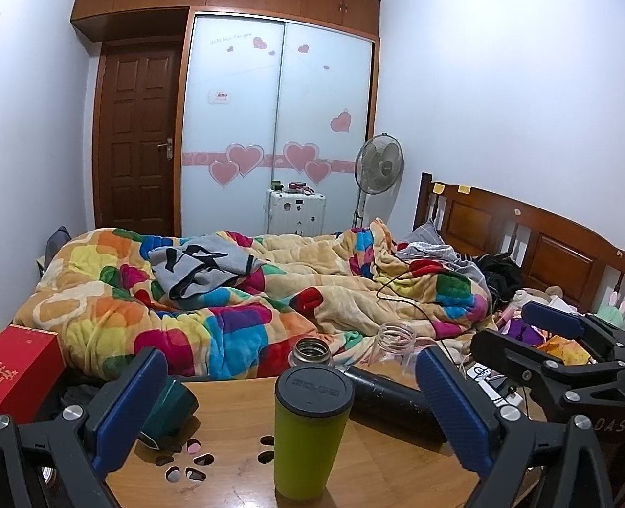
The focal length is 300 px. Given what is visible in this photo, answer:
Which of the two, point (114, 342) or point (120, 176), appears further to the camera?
point (120, 176)

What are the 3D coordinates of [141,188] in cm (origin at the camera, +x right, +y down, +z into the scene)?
(-162.5, -64.2, 250.0)

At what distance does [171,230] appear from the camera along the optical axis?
107.47 inches

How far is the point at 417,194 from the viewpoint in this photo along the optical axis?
1.965 meters

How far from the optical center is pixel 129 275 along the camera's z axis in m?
0.920

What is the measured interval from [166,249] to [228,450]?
29.39 inches

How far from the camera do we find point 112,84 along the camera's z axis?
80.06 inches

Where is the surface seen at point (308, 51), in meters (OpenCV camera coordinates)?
(-0.002, -1.625, 2.014)

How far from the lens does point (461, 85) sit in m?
1.439

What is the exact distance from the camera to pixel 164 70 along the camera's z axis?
2.173 meters

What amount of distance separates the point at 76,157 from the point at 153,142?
2.521ft

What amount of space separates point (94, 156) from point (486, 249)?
3201mm

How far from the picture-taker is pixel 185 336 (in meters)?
0.606

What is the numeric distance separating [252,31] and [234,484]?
256.3 cm

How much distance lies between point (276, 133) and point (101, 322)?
1.990 m

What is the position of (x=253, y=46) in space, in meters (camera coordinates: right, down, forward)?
(-0.426, -1.606, 1.880)

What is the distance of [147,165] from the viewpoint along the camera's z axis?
2.450 meters

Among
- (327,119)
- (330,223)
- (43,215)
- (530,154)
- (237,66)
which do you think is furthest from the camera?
(330,223)

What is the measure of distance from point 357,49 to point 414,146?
1.055m

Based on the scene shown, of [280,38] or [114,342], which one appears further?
[280,38]

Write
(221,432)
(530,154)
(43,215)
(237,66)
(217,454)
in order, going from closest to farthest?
(217,454)
(221,432)
(530,154)
(43,215)
(237,66)

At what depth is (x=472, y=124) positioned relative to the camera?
55.97 inches

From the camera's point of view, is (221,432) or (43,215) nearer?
(221,432)
